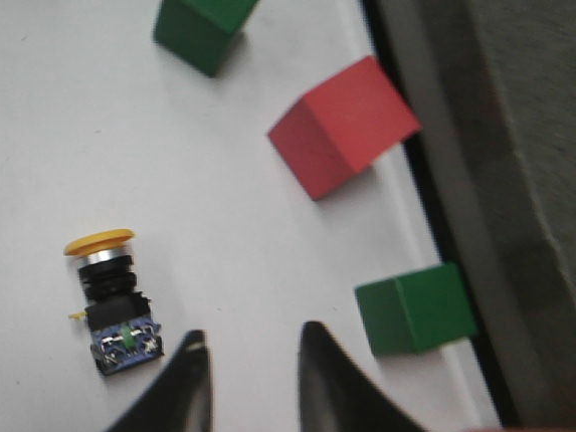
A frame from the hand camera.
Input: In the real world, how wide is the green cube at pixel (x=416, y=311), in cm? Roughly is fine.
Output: 5
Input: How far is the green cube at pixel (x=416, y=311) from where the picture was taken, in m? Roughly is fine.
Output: 0.30
